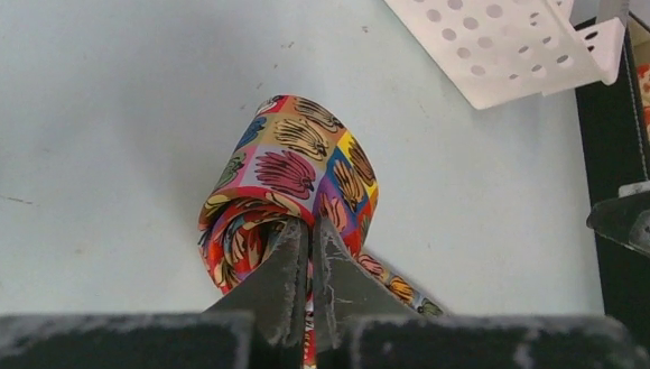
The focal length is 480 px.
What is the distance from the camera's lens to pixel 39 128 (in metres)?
0.162

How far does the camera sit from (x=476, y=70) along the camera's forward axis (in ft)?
0.952

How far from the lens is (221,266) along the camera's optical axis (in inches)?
6.00

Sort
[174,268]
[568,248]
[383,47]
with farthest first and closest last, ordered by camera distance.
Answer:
[568,248] > [383,47] > [174,268]

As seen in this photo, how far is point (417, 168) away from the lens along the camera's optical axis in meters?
0.277

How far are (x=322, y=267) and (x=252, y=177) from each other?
4.7 centimetres

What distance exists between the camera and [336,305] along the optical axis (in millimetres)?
82

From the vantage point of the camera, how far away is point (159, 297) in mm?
176

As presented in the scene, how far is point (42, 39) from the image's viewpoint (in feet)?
0.550

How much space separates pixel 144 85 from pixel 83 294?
0.081m

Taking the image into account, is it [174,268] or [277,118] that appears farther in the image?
[174,268]

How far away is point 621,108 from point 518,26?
7.70 inches

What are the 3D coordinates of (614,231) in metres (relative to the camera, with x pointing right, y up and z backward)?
(0.135, -0.022, -0.225)

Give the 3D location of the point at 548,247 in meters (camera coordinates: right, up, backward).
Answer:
(0.161, -0.045, -0.348)

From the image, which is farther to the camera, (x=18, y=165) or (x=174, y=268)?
(x=174, y=268)

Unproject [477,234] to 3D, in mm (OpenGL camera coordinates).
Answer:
(95, -31, -301)

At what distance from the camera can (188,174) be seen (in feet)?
0.631

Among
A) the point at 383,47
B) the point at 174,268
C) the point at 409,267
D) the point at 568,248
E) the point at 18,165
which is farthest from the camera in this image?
the point at 568,248

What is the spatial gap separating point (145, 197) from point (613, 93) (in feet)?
1.257

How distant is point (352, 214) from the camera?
162 mm

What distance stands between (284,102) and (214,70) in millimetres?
56

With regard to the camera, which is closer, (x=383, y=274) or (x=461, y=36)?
(x=383, y=274)

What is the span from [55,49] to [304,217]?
0.367 ft
